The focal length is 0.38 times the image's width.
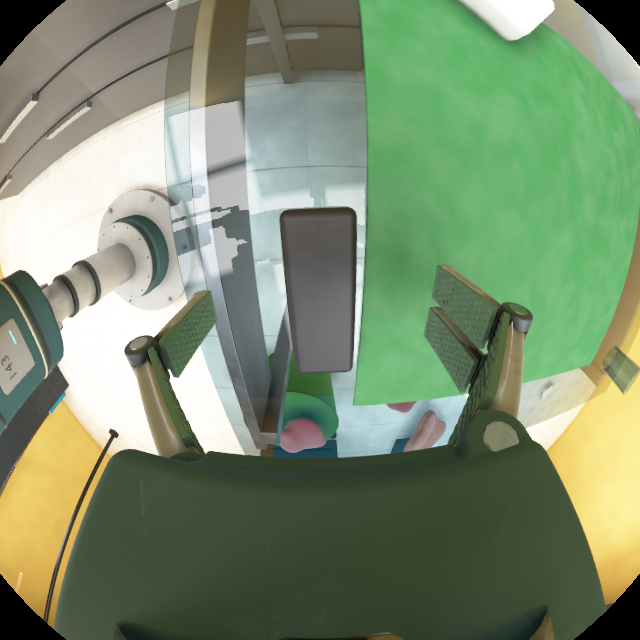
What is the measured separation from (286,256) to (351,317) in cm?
7.6

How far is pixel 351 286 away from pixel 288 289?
2.04 inches

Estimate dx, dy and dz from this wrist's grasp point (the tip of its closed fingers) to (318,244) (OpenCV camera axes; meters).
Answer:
(-0.003, -0.045, 0.005)

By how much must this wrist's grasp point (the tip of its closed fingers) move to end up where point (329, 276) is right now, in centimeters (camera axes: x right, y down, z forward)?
(0.6, -2.2, 1.8)

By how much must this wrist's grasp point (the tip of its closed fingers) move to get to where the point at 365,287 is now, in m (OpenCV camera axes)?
(0.037, -0.016, 0.033)

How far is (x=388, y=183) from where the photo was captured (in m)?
0.165

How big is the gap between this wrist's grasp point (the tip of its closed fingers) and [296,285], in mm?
34

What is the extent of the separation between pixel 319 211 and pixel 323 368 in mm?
147

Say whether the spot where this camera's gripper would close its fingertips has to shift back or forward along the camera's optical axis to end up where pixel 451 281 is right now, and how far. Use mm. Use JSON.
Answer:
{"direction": "back", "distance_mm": 33}

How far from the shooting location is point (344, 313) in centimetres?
21.1

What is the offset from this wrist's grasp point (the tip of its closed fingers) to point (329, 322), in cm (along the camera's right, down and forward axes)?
(0.6, 1.4, 3.9)

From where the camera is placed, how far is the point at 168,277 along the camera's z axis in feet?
2.942

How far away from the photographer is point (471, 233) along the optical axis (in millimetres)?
181

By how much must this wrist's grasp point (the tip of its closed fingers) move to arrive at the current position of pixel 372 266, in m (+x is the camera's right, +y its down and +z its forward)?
(0.042, -0.032, 0.024)

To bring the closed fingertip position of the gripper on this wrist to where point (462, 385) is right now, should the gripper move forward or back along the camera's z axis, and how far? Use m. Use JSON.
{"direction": "back", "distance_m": 0.046}

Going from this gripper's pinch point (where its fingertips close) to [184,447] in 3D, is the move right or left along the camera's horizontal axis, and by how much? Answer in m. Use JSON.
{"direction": "left", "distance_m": 0.047}

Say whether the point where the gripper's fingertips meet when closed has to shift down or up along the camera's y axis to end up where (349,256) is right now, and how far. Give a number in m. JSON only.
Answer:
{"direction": "up", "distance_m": 0.037}

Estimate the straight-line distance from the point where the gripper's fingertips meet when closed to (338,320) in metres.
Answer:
0.043

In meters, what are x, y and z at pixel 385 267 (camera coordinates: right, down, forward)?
(0.055, -0.044, 0.199)

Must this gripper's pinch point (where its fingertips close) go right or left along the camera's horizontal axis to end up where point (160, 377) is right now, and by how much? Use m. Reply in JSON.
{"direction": "left", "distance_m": 0.070}
